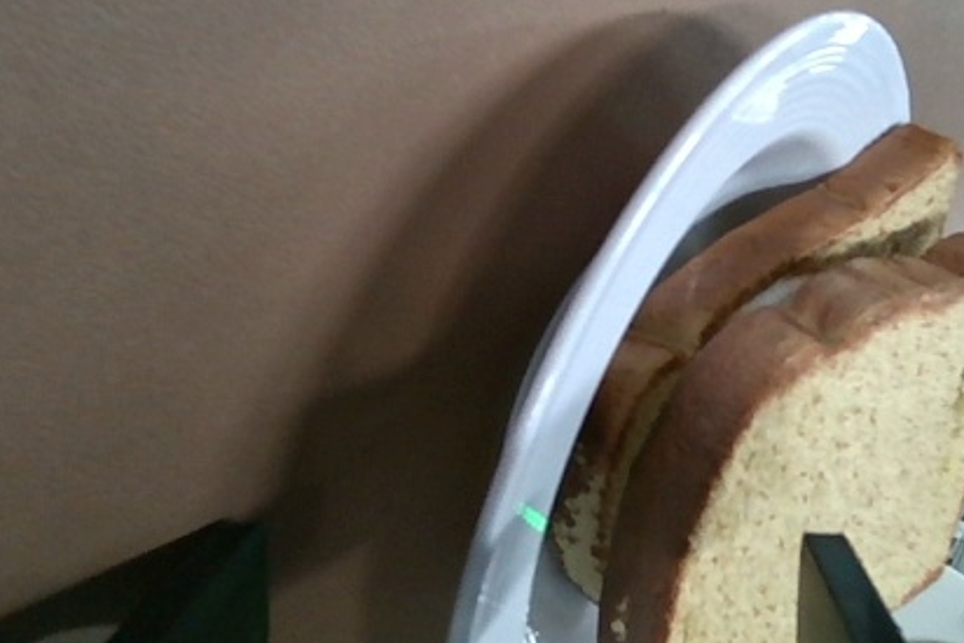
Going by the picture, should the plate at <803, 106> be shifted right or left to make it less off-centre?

Left.

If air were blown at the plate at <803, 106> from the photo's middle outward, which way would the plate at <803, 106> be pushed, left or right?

Right.

